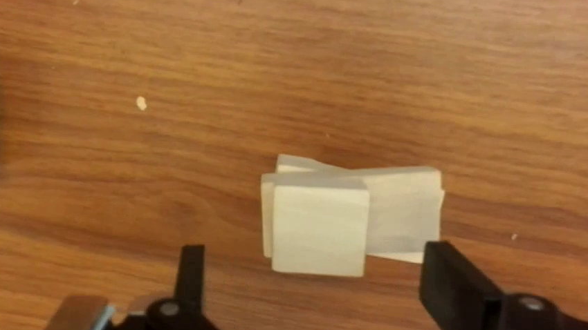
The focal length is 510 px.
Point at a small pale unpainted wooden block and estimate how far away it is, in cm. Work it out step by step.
Pixel: (321, 203)
Opposite edges: (317, 273), (323, 176)
Apparent span = sqrt((323 - 317)^2 + (273 - 176)^2) = 97 px
True span ≈ 3.6 cm
Distance = focal length * true span / apparent span = 510 * 3.6 / 97 = 18.9 cm
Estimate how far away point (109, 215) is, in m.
0.235
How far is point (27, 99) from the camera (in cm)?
22.6
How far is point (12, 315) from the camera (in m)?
0.253
